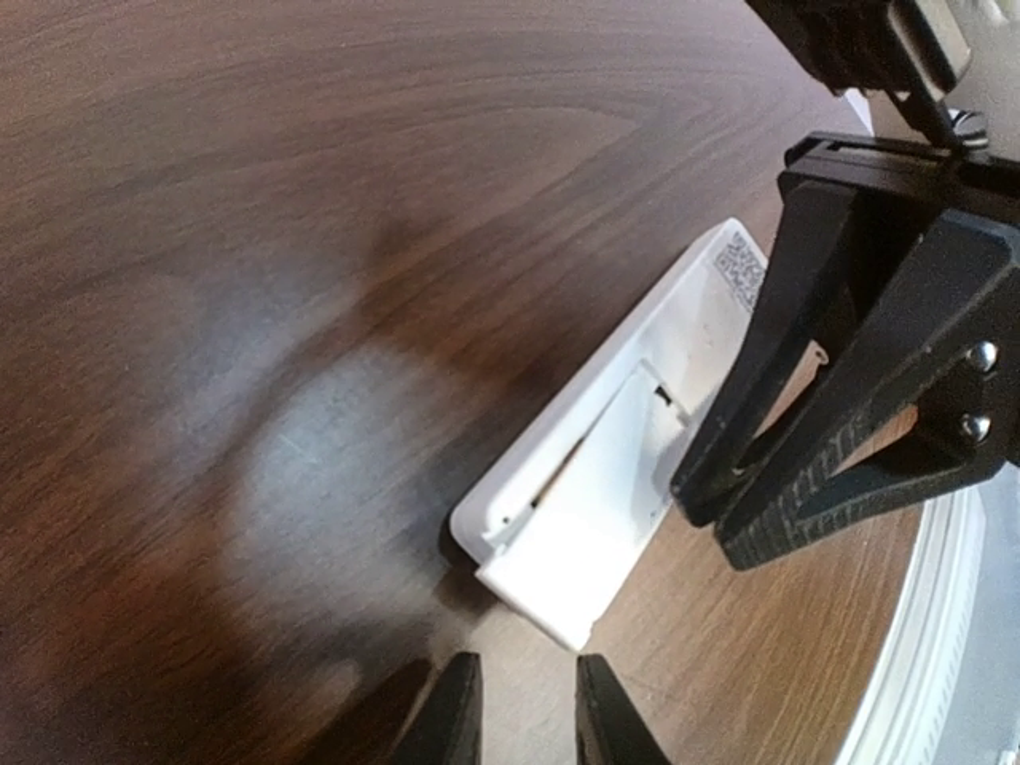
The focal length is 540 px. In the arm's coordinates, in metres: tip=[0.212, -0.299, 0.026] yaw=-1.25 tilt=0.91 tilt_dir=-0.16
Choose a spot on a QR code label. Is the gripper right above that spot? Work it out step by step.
QR code label: at (738, 263)
Spot straight below the gripper: (480, 663)
Offset right in the image ≈ 0.081 m
Offset up in the image ≈ 0.120 m
Image right, in the arm's axes = (cos(yaw), sin(yaw)) = (cos(-1.25), sin(-1.25)) = (0.315, -0.949)
Image up, in the arm's axes = (-sin(yaw), cos(yaw)) = (0.949, 0.315)
Move = offset right × image right + offset up × image up = 0.081 × (0.315, -0.949) + 0.120 × (0.949, 0.315) = (0.139, -0.039) m
Goal = tip + move = (0.212, -0.299) + (0.139, -0.039) = (0.351, -0.338) m
Length of the move = √(0.139² + (-0.039)²) = 0.144 m
Lined up (within 0.02 m)? 0.144 ≥ 0.02, so no
